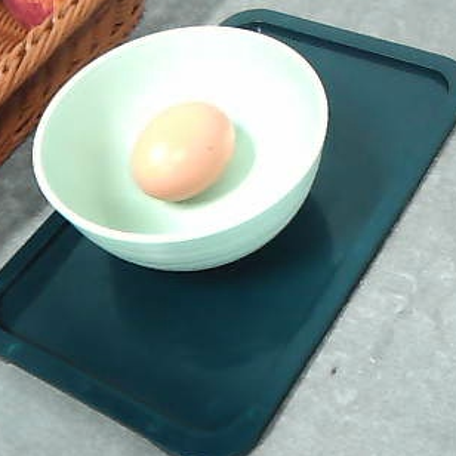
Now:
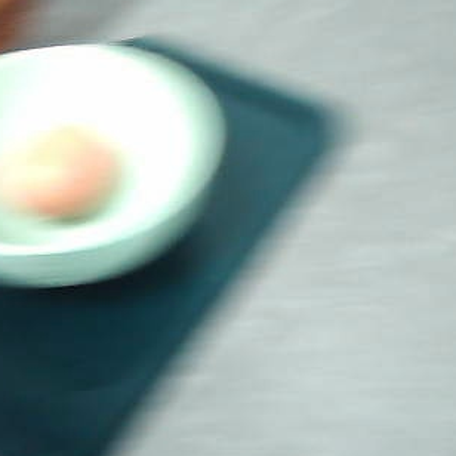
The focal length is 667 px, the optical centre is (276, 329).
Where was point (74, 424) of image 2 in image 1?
[230, 403]
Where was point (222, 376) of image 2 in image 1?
[372, 354]
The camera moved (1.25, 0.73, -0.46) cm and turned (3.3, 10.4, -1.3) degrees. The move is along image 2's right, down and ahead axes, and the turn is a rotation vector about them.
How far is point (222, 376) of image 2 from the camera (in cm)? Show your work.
Match in image 1: (372, 354)
Lens distortion: small
Without the rotation = (372, 354) rotated by (-3.3, -10.4, 1.3) degrees = (249, 393)
Parallax in x = 249 − 222 = 27 px
Pixels from centre = 249 − 276 = -27 px
Depth = (focal length × move right − pixels from centre × move ahead) / parallax = (667 × 1.25 − (-27) × (-0.46)) / 27 = (833.75 − 12.42) / 27 = 821.33 / 27 = 30.4 cm
